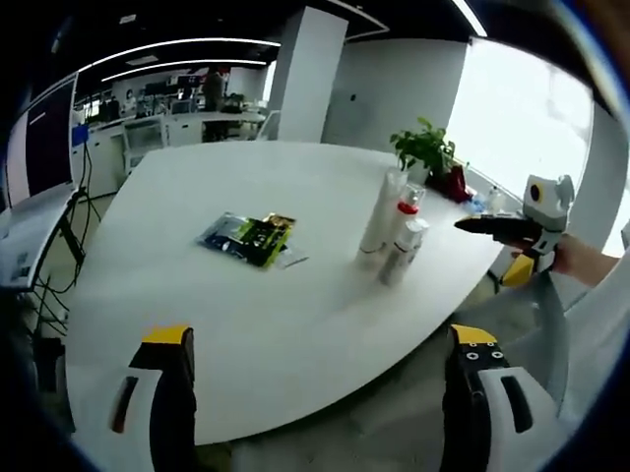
Depth reading at the spot at pixel x=284, y=227? Measure in centimeters. Round it.
44
What's the depth of the spot at pixel x=227, y=89 in this frame? Measure in centimeters. Round it.
380
Measured from the camera, is the spot at pixel x=367, y=264 farther than the spot at pixel x=448, y=161?
No.
Guess how far the spot at pixel x=205, y=217 is from the lens. Measure in centimeters. Round it.
42
The spot at pixel x=279, y=392 or the spot at pixel x=248, y=69, farther from camera?
spot at pixel x=248, y=69
If you stretched a string from the spot at pixel x=205, y=217 straight to the spot at pixel x=284, y=227, how long would it be? Measure in centimeters. Round it.
19
